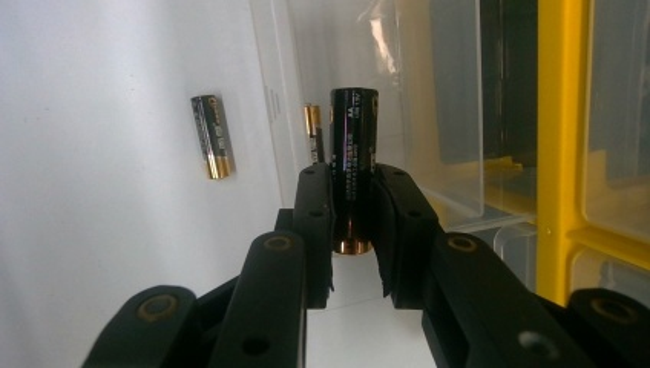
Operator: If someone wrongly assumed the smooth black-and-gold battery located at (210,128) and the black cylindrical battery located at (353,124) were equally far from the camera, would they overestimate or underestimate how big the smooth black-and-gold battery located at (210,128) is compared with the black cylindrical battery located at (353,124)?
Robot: underestimate
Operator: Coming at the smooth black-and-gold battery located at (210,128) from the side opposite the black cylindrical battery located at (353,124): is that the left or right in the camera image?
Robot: left
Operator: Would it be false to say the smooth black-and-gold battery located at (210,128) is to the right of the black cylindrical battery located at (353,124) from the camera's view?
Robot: yes
